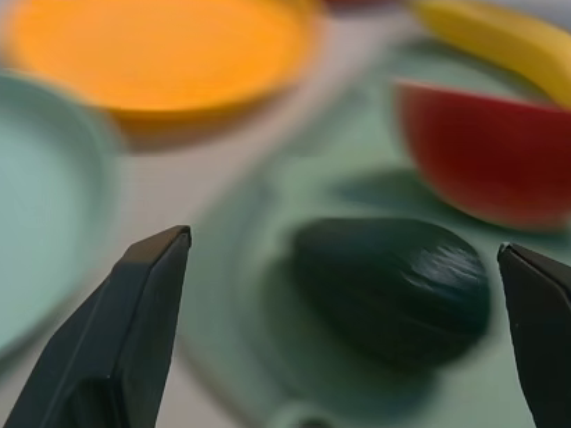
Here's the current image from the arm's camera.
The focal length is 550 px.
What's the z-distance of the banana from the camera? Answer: roughly 14.5 inches
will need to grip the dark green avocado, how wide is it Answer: roughly 2.8 inches
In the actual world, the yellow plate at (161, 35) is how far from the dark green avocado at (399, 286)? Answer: roughly 10.8 inches
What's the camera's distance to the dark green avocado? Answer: roughly 7.6 inches
